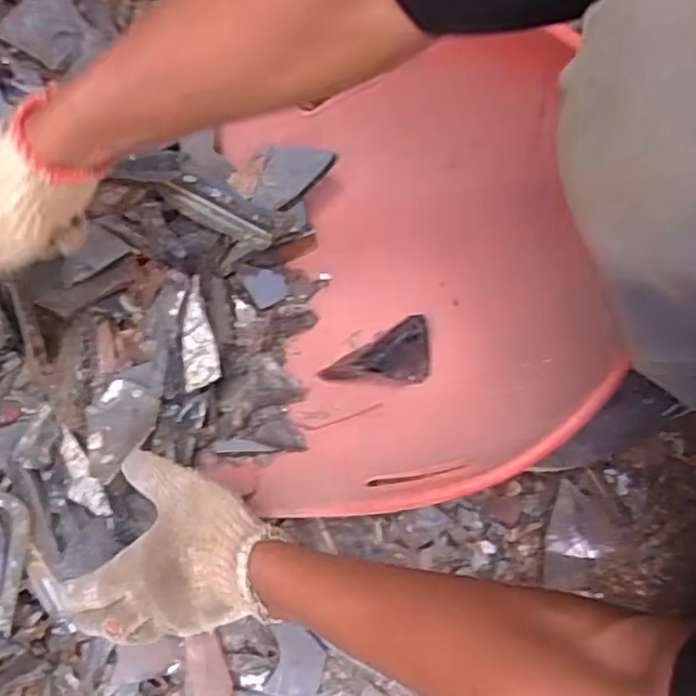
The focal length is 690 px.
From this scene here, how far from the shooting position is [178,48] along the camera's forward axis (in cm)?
35.5

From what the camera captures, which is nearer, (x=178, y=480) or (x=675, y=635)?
(x=675, y=635)

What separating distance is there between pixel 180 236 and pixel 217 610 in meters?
0.32

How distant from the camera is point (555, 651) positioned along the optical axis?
31.4 centimetres

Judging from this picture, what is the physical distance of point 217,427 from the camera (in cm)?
56.3

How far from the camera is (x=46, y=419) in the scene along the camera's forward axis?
1.792 feet

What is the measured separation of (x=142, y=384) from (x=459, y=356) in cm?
27.3

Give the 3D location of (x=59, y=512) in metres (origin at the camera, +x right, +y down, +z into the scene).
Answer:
(-0.241, 0.137, 0.550)

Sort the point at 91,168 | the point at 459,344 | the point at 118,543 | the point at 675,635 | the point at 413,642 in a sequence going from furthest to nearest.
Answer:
the point at 459,344 → the point at 118,543 → the point at 91,168 → the point at 413,642 → the point at 675,635

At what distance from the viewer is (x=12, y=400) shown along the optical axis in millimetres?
563

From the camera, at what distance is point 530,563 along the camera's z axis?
1.932 ft

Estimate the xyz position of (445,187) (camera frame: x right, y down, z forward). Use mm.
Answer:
(89, -148, 655)

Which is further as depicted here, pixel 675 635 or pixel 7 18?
pixel 7 18

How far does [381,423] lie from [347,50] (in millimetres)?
312

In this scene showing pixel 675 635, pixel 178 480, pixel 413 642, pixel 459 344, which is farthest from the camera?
pixel 459 344

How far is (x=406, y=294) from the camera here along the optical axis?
0.65 meters

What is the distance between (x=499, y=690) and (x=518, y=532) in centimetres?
28.4

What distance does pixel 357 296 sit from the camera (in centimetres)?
65.0

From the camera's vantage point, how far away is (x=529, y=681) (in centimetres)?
30.8

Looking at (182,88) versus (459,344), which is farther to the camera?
(459,344)

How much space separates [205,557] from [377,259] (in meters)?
0.34

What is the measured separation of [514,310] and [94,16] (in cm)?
47.1

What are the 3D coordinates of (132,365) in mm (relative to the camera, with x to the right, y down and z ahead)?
(-179, 15, 560)
